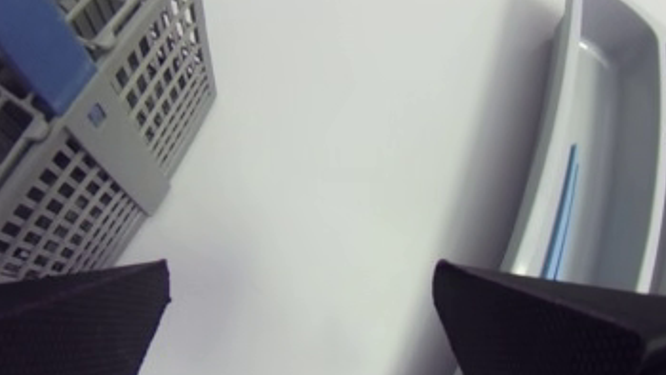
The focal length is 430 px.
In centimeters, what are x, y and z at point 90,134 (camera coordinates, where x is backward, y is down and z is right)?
(-12.1, -1.6, -7.6)

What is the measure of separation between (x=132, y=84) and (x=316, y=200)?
120mm

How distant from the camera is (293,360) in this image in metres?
0.20

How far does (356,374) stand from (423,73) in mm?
184

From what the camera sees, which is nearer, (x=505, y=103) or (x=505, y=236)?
(x=505, y=236)

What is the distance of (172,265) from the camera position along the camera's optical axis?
0.686ft

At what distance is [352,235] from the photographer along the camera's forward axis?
0.23 metres

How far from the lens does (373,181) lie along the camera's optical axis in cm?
23.8

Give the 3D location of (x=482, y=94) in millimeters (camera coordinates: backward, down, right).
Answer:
(-269, -60, 99)

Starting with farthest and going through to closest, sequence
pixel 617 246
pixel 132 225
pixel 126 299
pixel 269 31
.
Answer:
1. pixel 269 31
2. pixel 617 246
3. pixel 132 225
4. pixel 126 299

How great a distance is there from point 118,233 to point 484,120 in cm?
22.1

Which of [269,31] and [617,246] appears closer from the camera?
[617,246]

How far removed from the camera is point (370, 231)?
229 millimetres

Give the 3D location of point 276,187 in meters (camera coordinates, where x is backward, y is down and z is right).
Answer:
(-0.230, 0.000, -0.030)

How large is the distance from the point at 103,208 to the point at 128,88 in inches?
2.18

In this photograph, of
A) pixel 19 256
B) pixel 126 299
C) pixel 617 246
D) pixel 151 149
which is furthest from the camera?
pixel 617 246

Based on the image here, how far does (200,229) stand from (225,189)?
2.5 cm

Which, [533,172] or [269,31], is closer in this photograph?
[533,172]

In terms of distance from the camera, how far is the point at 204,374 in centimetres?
19.4

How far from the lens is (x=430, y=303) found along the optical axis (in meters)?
0.22

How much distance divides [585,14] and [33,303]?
354mm

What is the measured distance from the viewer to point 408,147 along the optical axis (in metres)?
0.25

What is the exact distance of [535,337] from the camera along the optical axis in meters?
0.06
